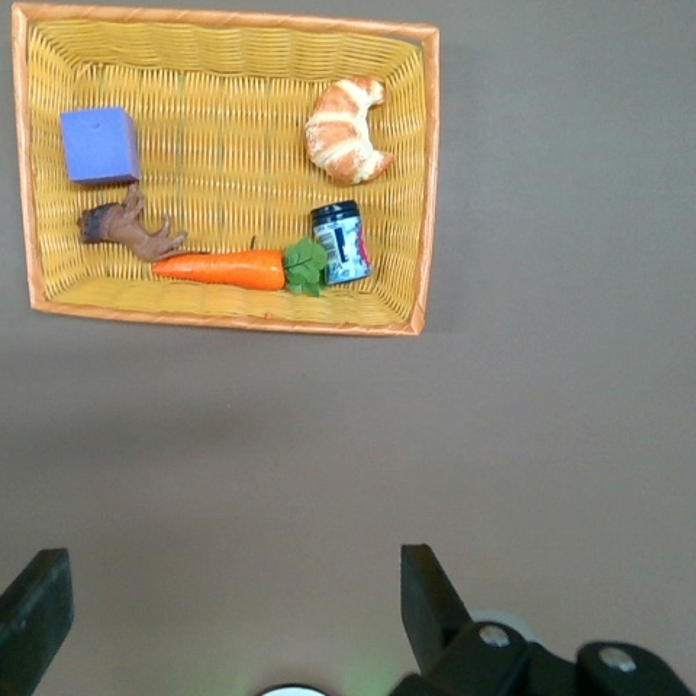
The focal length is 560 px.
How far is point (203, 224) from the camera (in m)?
0.60
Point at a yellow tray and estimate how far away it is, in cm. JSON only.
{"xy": [219, 87], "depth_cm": 57.5}
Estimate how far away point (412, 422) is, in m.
0.63
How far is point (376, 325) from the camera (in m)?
0.56
